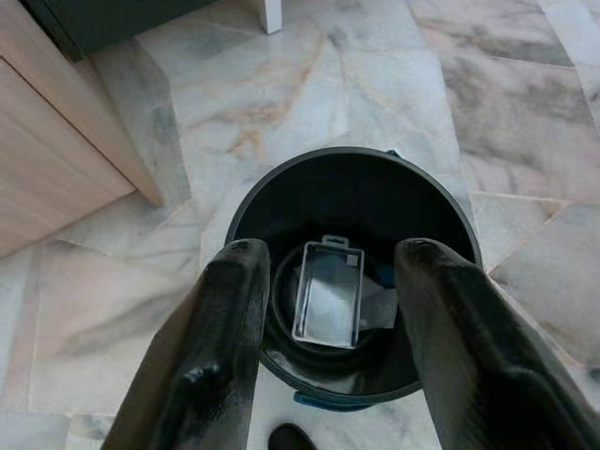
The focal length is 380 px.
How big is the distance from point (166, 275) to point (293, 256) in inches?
9.07

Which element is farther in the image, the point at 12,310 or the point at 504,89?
the point at 504,89

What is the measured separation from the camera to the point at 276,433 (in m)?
0.59

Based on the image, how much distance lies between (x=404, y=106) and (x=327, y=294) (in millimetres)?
433

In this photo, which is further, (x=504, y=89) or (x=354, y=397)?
(x=504, y=89)

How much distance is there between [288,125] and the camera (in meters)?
0.78

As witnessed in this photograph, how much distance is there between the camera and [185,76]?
0.80 metres

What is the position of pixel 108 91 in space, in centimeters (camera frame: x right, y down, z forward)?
(-40.6, -27.4, 79.0)

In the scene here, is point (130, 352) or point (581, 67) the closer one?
point (130, 352)

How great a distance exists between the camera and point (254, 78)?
2.646ft

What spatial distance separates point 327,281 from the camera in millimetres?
653

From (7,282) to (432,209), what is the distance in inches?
28.06

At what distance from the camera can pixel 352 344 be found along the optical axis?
0.62 m

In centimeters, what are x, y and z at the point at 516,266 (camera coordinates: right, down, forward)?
(39.4, 8.1, 70.1)

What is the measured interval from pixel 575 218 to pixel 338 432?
59.8cm

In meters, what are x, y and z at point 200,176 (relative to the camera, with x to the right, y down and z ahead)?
(-0.198, -0.090, 0.734)

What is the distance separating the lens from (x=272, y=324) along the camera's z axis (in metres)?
0.62

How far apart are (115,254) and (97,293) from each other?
0.243 ft

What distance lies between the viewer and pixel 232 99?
79.0 centimetres

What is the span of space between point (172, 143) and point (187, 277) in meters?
0.27

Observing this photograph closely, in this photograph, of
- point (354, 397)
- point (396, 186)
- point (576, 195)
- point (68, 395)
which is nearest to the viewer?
point (354, 397)

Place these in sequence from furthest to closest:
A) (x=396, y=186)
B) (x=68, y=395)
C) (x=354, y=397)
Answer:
(x=68, y=395) → (x=396, y=186) → (x=354, y=397)

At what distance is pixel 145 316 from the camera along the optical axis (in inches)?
25.78
